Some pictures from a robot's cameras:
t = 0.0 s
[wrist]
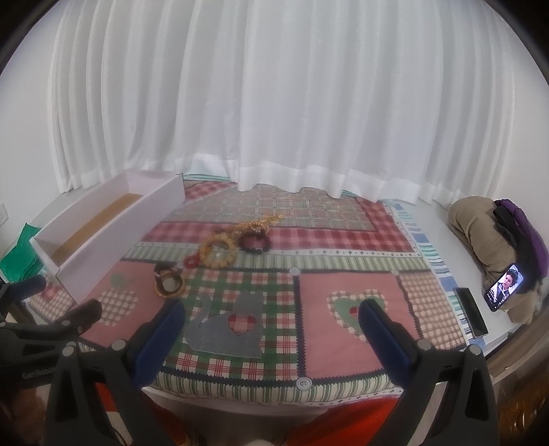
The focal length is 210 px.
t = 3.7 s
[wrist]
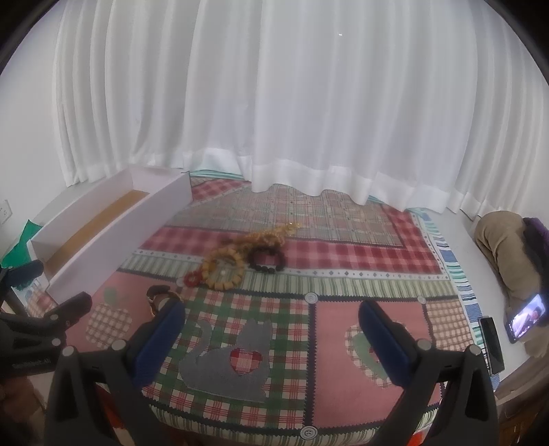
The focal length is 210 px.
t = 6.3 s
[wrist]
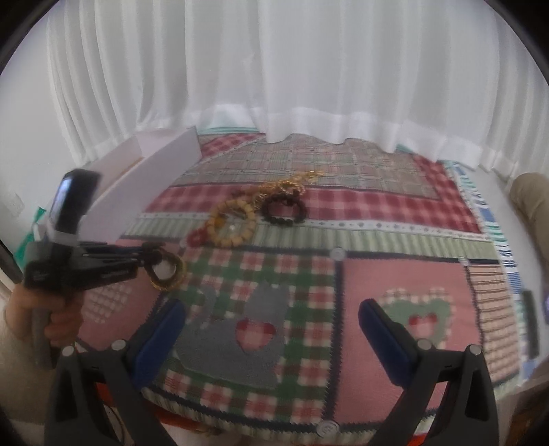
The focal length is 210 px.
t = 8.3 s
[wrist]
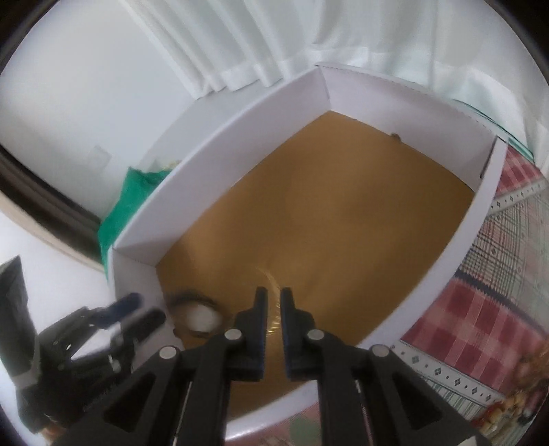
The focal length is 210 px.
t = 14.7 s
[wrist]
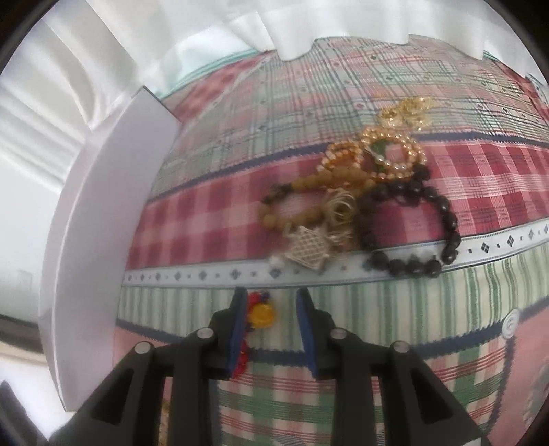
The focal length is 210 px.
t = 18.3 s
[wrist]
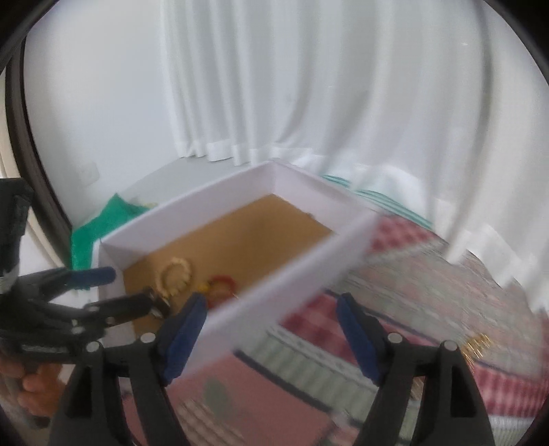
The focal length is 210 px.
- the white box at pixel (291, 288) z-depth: 27 centimetres.
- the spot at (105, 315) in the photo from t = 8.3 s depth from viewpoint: 15 centimetres.
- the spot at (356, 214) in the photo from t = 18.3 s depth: 36 centimetres.
